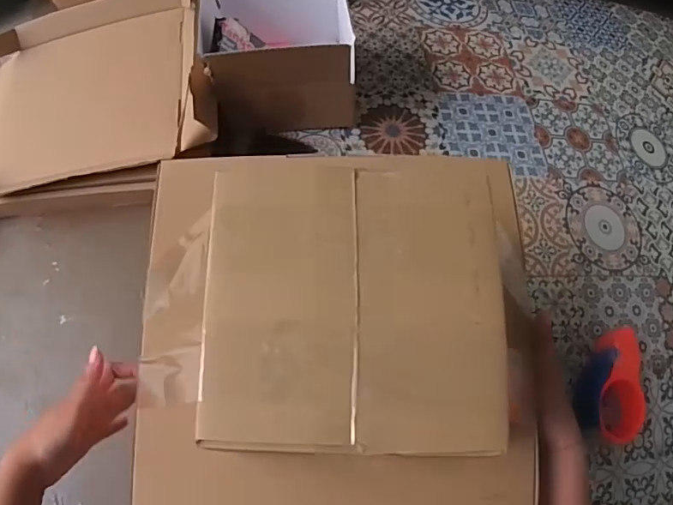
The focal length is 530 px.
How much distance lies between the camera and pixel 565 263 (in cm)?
69.0

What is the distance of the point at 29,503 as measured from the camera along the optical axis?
309 mm

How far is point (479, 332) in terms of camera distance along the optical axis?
290 millimetres

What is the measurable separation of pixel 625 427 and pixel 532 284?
223 mm

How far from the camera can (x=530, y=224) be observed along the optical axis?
71.1cm

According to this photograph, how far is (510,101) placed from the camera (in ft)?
2.61

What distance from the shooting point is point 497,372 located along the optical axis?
0.923ft

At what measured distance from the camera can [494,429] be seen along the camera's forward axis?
27.1 cm

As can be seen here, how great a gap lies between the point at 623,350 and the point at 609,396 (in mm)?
65

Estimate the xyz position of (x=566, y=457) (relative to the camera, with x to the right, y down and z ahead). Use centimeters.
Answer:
(19.0, 15.1, 37.0)

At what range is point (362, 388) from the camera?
0.28 metres

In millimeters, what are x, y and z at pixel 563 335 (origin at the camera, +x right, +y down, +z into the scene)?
(303, 96, 649)

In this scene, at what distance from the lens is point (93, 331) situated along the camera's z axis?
63.6 cm

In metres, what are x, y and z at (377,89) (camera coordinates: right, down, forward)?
(0.069, -0.252, 0.788)
